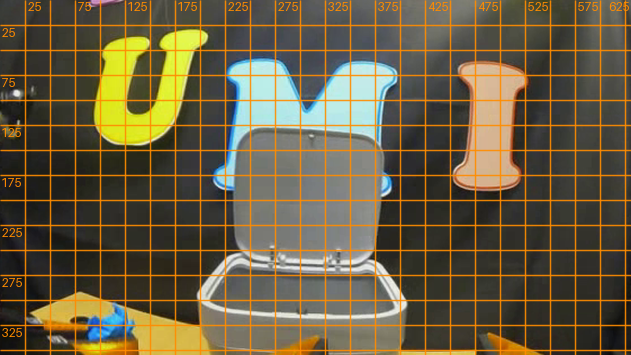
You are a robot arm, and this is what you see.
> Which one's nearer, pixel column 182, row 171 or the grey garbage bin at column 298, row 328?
grey garbage bin at column 298, row 328
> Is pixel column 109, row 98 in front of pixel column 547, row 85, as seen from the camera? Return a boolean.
false
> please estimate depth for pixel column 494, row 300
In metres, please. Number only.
0.685
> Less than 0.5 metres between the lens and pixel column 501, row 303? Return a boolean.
false
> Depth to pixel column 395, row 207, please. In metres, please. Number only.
0.693
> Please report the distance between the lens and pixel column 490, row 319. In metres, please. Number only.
0.687
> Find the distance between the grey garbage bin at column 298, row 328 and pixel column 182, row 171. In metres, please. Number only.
0.560
